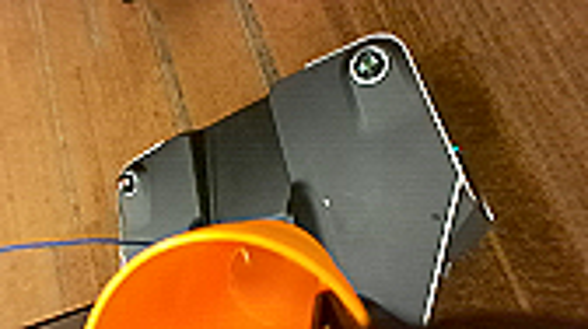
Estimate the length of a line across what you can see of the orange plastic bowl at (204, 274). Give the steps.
Actual span ≈ 8.6 cm
Endpoints: (117, 274), (341, 274)
Span in pixels = 341 - 117 = 224 px
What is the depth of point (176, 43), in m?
0.996
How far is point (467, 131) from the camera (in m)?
0.646
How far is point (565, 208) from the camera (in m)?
0.578
